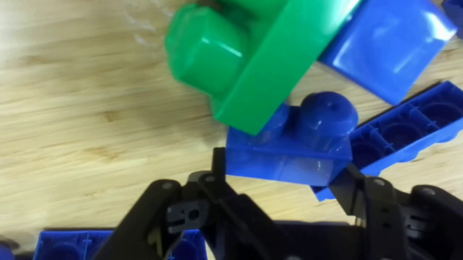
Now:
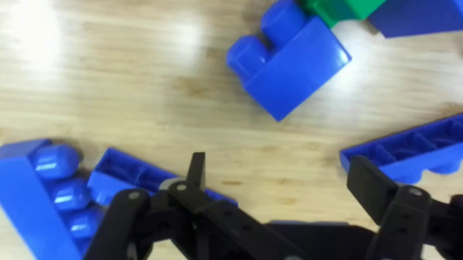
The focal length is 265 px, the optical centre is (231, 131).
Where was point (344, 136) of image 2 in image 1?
hidden
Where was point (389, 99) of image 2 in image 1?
hidden
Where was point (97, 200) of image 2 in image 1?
out of view
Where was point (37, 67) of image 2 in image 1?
out of view
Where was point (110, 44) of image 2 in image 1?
out of view
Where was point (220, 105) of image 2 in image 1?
[151, 164]
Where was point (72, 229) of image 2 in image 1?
out of view
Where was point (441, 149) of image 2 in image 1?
[398, 153]
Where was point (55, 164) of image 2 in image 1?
out of view
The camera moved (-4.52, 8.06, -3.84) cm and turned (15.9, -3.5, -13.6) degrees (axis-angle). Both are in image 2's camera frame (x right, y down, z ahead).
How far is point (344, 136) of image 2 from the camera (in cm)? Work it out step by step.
Match in image 1: hidden, so can't triangulate
Estimated depth: about 23.4 cm
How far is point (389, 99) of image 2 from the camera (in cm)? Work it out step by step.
Match in image 1: hidden, so can't triangulate
Estimated depth: about 22.1 cm
